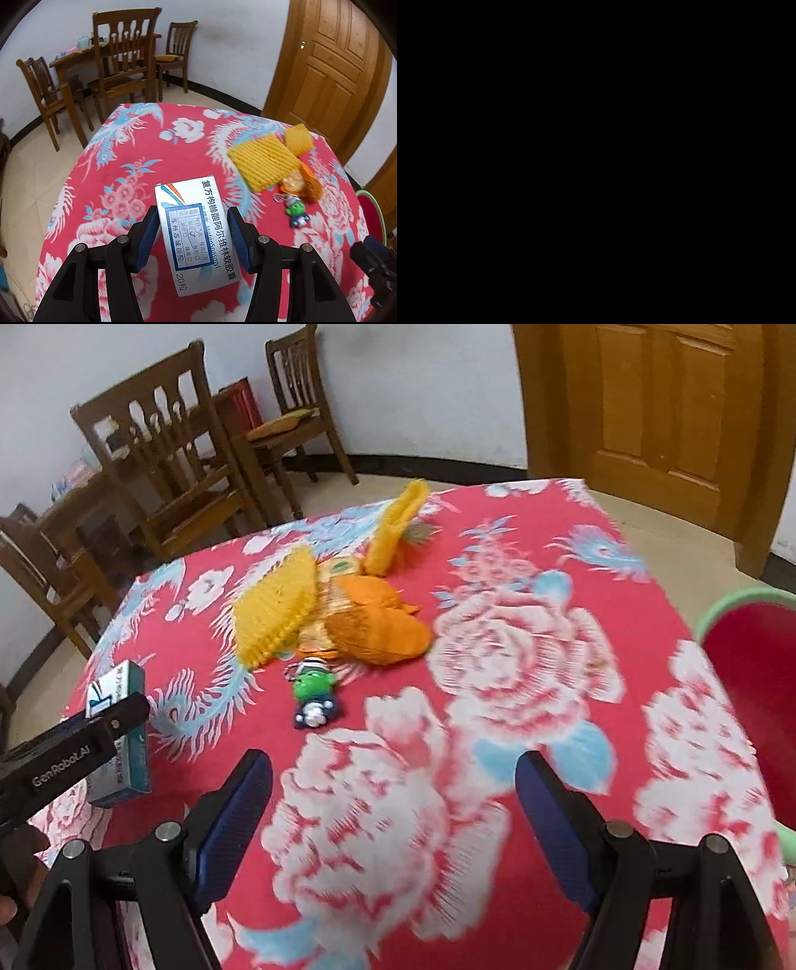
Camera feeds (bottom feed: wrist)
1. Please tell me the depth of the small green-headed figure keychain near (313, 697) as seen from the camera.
Approximately 20.8cm.
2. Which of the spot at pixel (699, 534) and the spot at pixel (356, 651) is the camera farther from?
The spot at pixel (699, 534), by depth.
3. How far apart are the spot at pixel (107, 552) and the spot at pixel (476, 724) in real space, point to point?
Estimated: 161.7cm.
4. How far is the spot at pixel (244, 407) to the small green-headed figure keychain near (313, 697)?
Just about 236.0cm.
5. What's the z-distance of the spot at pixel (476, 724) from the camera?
Close to 18.9cm.
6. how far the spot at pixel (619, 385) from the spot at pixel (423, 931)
roughly 157.4cm
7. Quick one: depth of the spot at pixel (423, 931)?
Depth: 12.5cm.
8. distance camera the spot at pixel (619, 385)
92.8cm from the camera.
